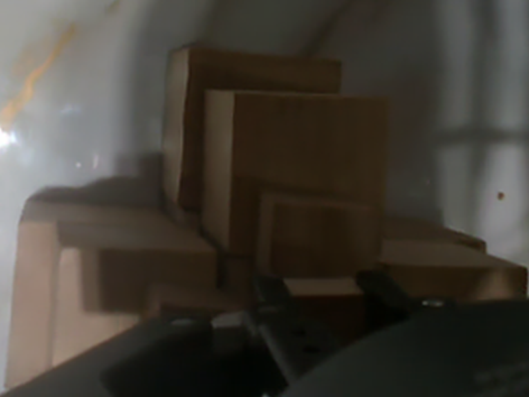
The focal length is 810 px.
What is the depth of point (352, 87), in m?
0.365
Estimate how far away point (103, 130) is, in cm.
34.9
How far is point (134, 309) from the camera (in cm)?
24.1
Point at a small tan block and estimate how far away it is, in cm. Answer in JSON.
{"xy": [320, 233], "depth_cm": 23.0}
